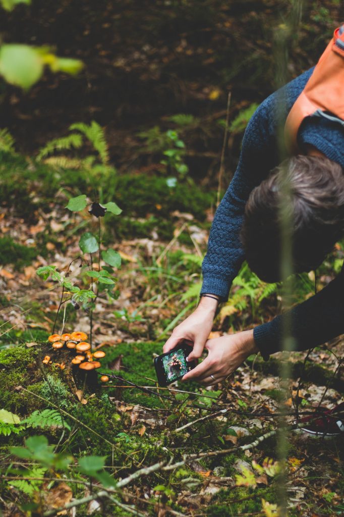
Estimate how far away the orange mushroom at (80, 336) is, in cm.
210.5
